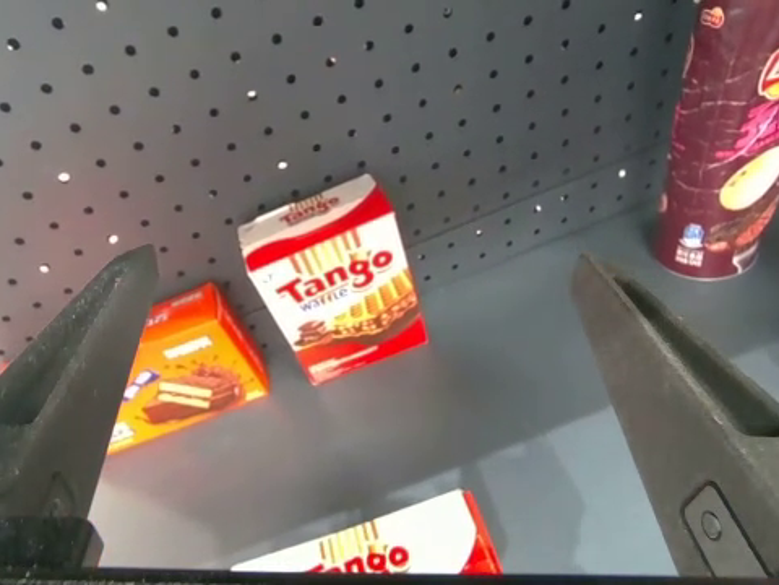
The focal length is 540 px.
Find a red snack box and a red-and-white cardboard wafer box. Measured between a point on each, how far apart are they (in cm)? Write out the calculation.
Red snack box: at (763, 46), depth ≈ 26.2 cm
Red-and-white cardboard wafer box: at (323, 246), depth ≈ 30.1 cm
Difference across the image ≈ 23.4 cm
Depth difference = 30.1 - 26.2 = 3.9 cm
Distance = √(difference across the image² + depth difference²) = √(23.4² + 3.9²) = 23.7 cm
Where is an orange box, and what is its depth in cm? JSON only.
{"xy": [197, 372], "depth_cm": 35.3}
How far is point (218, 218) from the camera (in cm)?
32.9
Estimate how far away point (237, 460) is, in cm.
37.5
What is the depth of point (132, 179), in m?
0.30
